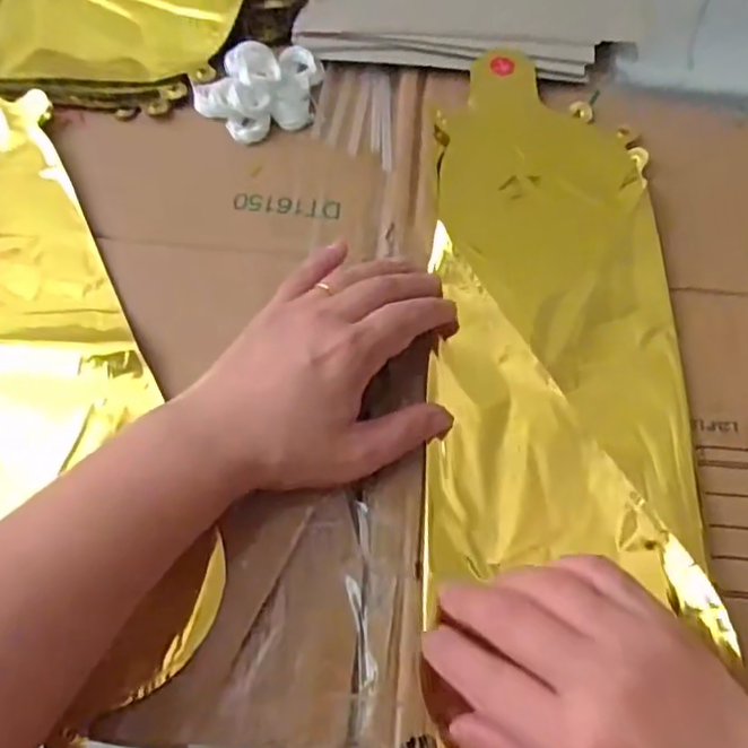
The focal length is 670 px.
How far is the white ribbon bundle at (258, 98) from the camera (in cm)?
41.5
